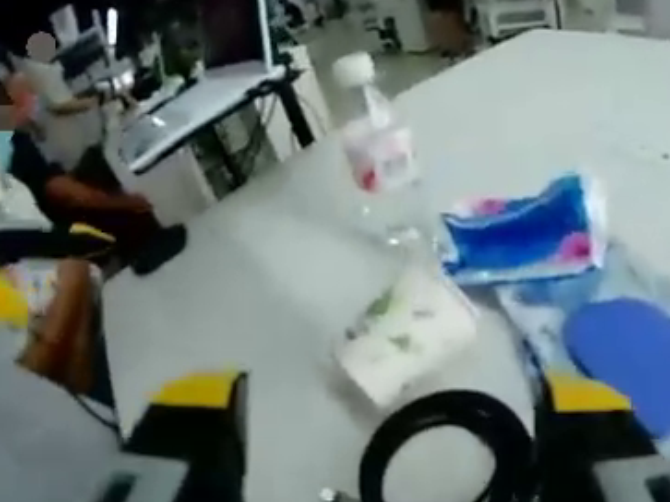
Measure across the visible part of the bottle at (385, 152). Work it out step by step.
True span ≈ 5.4 cm
Opposite edges: (349, 162), (411, 146)
Span in pixels = √((411 - 349)² + (162 - 146)²) = 64 px
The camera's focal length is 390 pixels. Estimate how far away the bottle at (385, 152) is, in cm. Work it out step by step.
Distance from the camera = focal length × true span / span in pixels = 390 × 5.4 / 64 = 32.9 cm
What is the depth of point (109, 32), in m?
3.450
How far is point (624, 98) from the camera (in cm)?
49.6
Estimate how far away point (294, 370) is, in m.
0.278
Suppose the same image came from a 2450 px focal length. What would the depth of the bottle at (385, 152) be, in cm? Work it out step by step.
Distance from the camera = focal length × true span / span in pixels = 2450 × 5.4 / 64 = 206.7 cm
